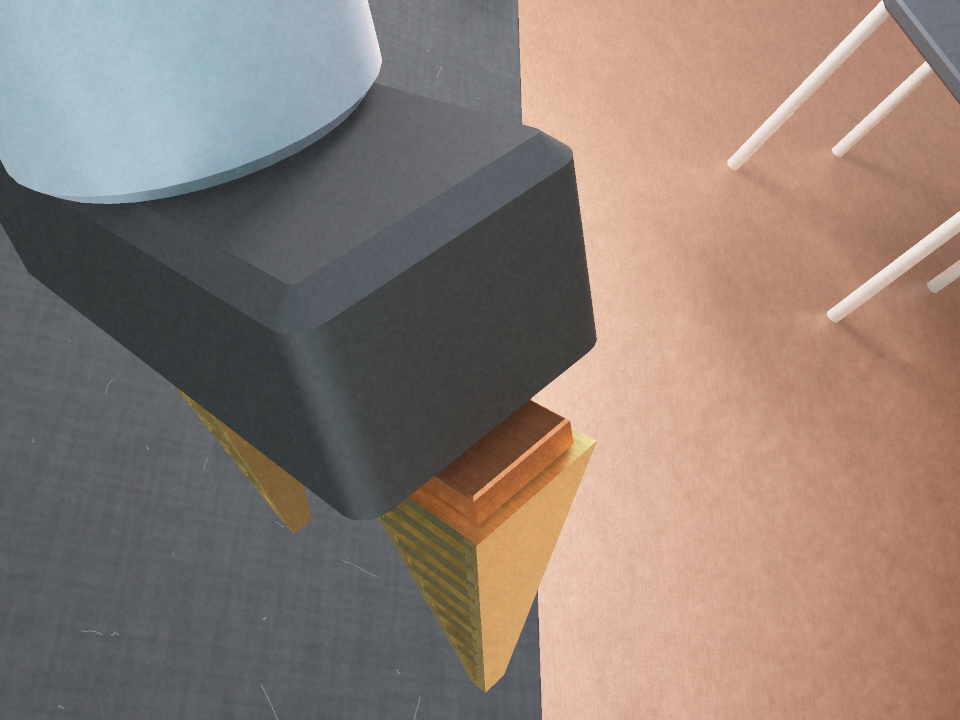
I need the actual distance from the spot at pixel <587, 676> to the spot at pixel <711, 366>, not the on-screen one.
about 0.63 meters
More than 0.9 meters between the camera and the spot at pixel <635, 633>? Reply YES or NO.
YES
Determine whether the spot at pixel <272, 463> is located at a distance greater than 0.2 meters from the camera. Reply YES or NO.
YES
Tell me the distance from the viewpoint to the spot at pixel <587, 676>.
about 1.25 meters
Give the 3D distance separating the spot at pixel <486, 222> and the spot at pixel <550, 52>.
about 1.91 meters
